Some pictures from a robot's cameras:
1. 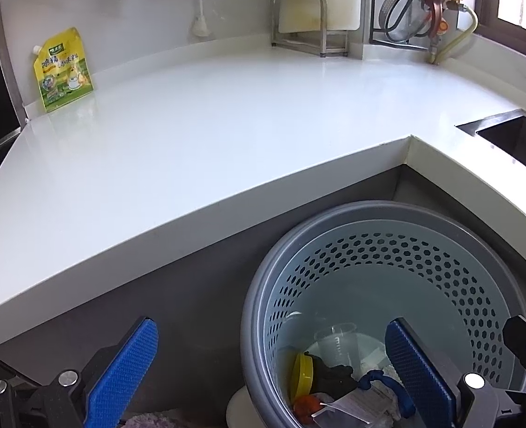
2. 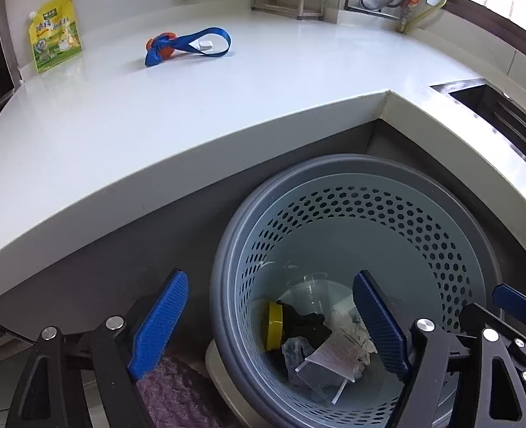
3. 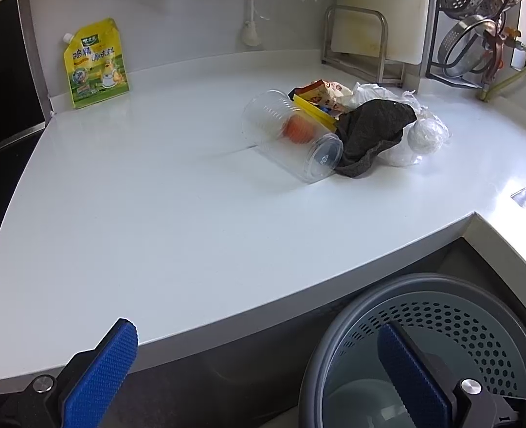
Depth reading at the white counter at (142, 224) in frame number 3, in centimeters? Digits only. 24.0
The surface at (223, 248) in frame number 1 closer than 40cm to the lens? Yep.
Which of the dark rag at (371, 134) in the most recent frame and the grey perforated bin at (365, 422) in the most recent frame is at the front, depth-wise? dark rag
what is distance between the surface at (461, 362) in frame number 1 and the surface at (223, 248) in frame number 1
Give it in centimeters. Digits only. 30.1
